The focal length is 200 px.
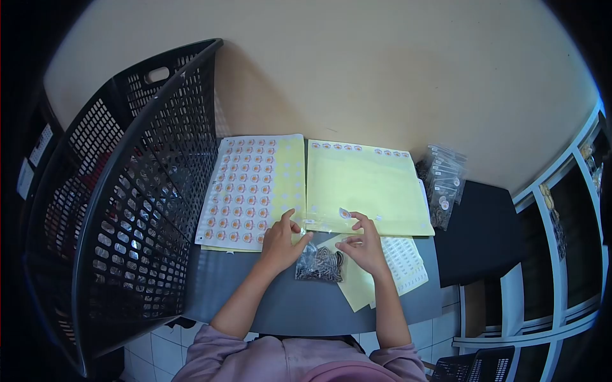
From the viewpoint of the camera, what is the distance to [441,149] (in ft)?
1.763

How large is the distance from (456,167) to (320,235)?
0.501 metres

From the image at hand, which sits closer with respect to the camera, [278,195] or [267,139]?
[278,195]

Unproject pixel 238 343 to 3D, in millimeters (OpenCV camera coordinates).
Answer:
(-138, 251, 258)

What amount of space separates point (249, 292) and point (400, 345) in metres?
0.305

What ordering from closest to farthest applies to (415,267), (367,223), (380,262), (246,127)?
(380,262)
(367,223)
(415,267)
(246,127)

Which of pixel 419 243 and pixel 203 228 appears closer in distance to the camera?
pixel 203 228

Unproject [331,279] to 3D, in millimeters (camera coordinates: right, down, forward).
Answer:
(28, 155, 366)

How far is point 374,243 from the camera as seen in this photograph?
0.340m

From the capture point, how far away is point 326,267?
37.1cm

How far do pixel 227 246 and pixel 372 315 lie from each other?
0.339 m

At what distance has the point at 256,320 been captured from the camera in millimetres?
308

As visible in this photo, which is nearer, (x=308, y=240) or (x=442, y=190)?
(x=308, y=240)

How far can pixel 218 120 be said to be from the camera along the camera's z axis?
18.44 inches

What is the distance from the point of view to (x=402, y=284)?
385mm

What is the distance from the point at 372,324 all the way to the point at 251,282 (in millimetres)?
258

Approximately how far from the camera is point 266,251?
33.9cm

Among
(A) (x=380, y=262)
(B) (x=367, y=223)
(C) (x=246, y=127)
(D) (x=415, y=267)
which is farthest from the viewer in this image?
(C) (x=246, y=127)

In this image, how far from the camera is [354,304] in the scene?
0.357 m

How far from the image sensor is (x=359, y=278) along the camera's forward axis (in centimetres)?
38.4

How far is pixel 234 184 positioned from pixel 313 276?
11.19 inches

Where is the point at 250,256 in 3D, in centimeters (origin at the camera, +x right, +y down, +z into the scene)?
(-14.0, 11.7, 39.0)

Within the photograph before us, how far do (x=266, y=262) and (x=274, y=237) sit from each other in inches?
2.00
